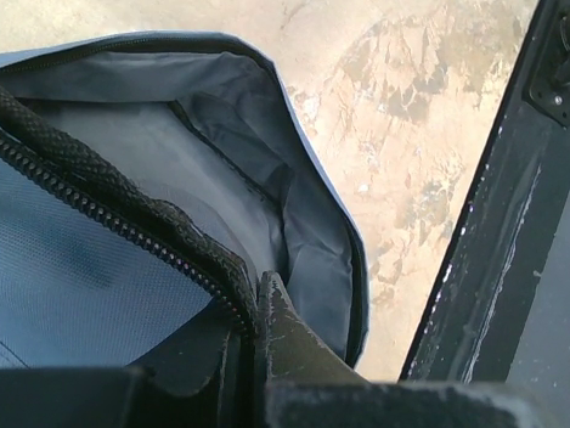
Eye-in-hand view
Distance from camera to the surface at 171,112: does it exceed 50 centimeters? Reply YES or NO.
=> NO.
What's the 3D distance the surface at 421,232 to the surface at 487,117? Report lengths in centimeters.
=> Close to 14.5 centimeters.
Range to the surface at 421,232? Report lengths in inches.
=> It's about 17.3 inches away.
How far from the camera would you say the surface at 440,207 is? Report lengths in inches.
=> It's 17.7 inches away.
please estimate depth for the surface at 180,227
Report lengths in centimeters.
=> That's 10.9 centimeters.
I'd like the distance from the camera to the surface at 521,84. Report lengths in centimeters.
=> Its depth is about 49.1 centimeters.
